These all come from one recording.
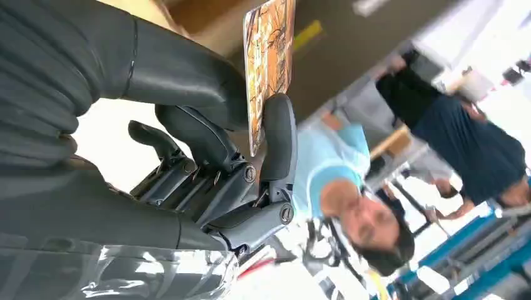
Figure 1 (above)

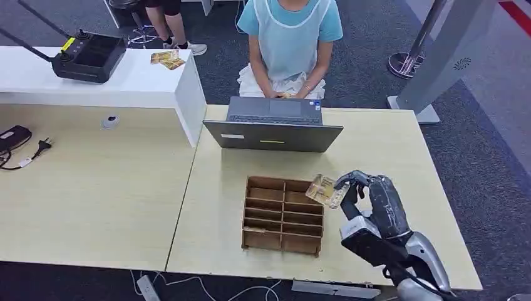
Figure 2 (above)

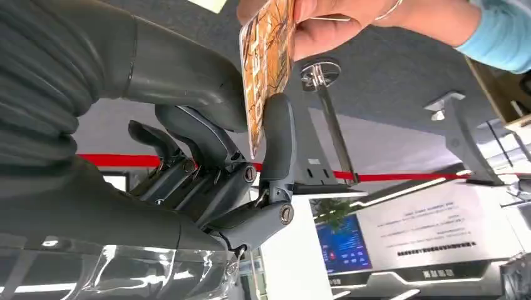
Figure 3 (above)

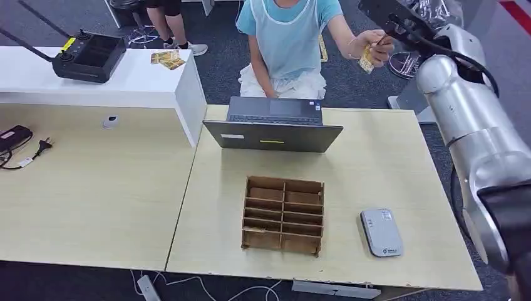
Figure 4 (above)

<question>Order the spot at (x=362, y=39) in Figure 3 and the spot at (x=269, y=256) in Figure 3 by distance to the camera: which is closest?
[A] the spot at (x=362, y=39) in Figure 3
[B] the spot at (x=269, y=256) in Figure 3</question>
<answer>A</answer>
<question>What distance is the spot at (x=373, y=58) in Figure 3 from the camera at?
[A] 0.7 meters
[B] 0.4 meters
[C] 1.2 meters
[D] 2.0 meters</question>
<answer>D</answer>
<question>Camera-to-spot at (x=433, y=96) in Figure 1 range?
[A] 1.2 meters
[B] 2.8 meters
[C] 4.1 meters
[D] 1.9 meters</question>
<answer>D</answer>
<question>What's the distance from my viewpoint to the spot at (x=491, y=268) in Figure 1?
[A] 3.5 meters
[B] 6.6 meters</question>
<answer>A</answer>
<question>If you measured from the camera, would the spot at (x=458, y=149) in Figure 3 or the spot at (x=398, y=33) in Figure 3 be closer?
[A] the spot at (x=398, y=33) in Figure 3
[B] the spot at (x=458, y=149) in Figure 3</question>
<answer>A</answer>
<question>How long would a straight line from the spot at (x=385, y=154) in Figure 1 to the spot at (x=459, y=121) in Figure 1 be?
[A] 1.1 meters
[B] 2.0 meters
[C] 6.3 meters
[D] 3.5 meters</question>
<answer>A</answer>
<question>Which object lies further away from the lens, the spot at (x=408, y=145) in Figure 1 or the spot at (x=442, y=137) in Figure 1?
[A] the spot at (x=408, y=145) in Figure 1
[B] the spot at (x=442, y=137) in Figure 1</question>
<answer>A</answer>
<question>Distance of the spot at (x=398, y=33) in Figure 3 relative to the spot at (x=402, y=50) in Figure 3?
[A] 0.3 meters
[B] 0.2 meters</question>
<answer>B</answer>
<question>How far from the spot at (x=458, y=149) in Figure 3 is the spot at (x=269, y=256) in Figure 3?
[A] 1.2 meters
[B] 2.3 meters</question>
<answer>B</answer>
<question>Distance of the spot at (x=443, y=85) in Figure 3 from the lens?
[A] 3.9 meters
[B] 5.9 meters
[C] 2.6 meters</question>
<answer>C</answer>
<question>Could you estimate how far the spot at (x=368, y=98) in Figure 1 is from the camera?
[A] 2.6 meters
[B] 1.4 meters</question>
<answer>A</answer>
